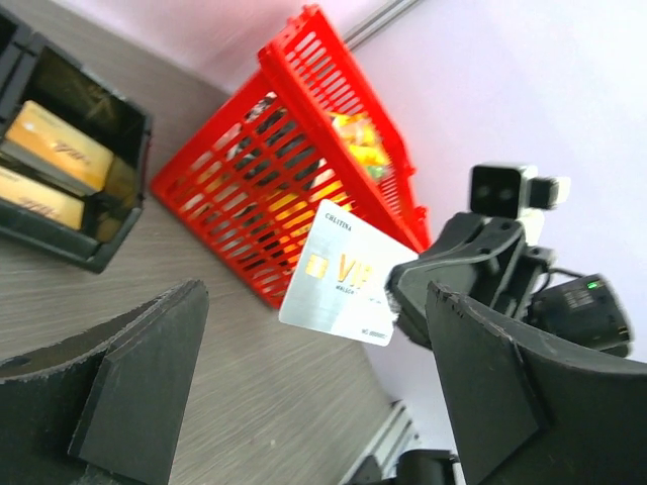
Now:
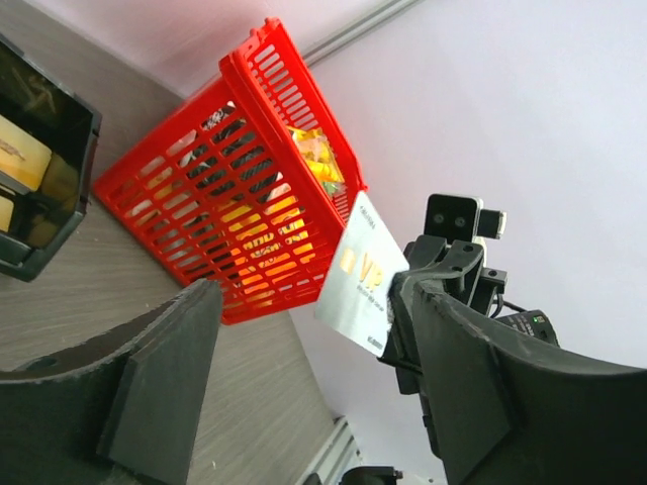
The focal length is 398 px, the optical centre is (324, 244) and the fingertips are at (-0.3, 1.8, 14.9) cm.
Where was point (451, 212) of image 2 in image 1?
[496, 184]
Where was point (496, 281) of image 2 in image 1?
[539, 260]
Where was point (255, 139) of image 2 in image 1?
[296, 128]
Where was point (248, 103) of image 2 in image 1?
[287, 92]
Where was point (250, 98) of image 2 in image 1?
[288, 87]
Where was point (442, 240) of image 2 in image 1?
[478, 218]
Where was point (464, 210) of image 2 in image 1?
[510, 182]
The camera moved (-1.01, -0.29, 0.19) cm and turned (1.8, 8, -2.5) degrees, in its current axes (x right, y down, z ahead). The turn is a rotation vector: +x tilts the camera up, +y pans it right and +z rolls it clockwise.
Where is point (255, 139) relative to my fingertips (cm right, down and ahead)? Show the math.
Match in image 1: (296, 128)
Lens distortion: small
Without the rotation = (296, 128) rotated by (-1.8, -8, 2.5) degrees = (245, 137)
Disparity in x = 245 - 255 = -10 px
Pixels from centre = 245 - 324 = -79 px
Depth = (focal length * move right - pixels from centre * move ahead) / disparity = (398 * (-1.01) - (-79) * 0.19) / (-10) = (-401.98 - (-15.01)) / (-10) = -386.97 / (-10) = 38.7 cm
Right of the camera = (x - centre x) * depth / focal length = (255 - 324) * 38.7 / 398 = -6.7 cm
Down from the camera = (y - centre y) * depth / focal length = (139 - 244) * 38.7 / 398 = -10.2 cm
Offset = (right, down, depth) - fingertips = (-6.7, -10.2, 38.7) - (-0.3, 1.8, 14.9) = (-6.4, -12.0, 23.8) cm
Between the fingers? no
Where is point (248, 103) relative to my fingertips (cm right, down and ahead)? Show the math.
Match in image 1: (287, 92)
Lens distortion: small, but there's too little parallax to triangulate reliably
Estimated depth ~ 36.3 cm
Right of the camera = (x - centre x) * depth / focal length = (248 - 324) * 36.3 / 398 = -6.9 cm
Down from the camera = (y - centre y) * depth / focal length = (103 - 244) * 36.3 / 398 = -12.9 cm
Offset = (right, down, depth) - fingertips = (-6.9, -12.9, 36.3) - (-0.3, 1.8, 14.9) = (-6.6, -14.7, 21.4) cm
Between the fingers? no
